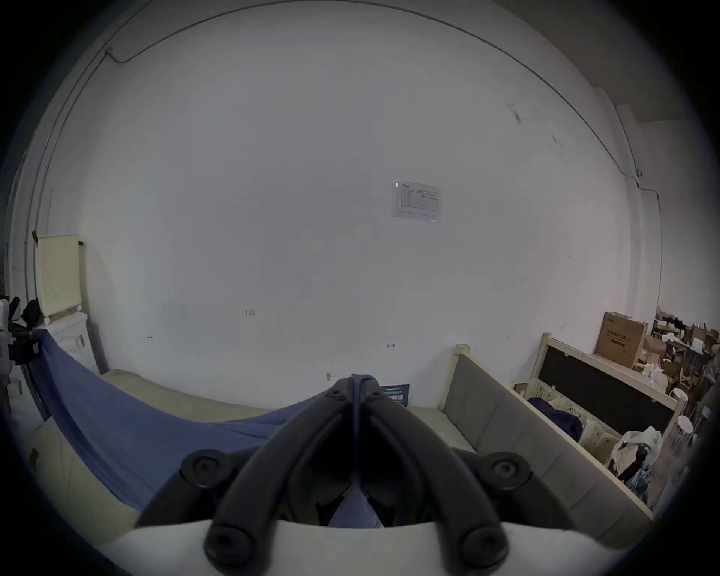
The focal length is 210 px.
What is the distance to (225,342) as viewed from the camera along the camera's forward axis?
80.1cm

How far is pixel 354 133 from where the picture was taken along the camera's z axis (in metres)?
0.739

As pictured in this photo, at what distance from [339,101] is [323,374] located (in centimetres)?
122.3

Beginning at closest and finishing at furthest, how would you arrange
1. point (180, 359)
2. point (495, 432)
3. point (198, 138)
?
point (495, 432) < point (198, 138) < point (180, 359)

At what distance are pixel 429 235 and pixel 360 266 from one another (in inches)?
12.90

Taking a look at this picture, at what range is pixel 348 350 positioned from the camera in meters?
0.888

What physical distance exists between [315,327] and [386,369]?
1.244ft

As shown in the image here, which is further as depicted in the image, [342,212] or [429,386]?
[429,386]

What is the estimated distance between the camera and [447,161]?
0.809 m

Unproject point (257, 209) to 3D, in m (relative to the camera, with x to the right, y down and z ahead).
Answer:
(-0.407, -0.311, 0.743)

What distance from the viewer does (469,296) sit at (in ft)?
3.065

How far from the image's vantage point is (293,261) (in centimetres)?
79.7

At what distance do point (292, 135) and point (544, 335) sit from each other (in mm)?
1860

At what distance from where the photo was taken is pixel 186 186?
2.191 ft

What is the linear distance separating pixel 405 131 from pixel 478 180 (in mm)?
417

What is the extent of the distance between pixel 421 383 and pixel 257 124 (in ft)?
4.693

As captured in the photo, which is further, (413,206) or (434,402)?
(434,402)

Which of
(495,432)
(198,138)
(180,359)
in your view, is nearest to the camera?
(495,432)

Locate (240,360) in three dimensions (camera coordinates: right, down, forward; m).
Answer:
(-0.533, 0.321, 0.821)

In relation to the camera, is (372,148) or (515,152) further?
(515,152)

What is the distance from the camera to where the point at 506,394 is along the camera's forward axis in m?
0.560

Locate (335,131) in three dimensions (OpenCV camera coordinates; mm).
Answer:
(-102, -652, 727)

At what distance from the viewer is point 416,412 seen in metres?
0.904
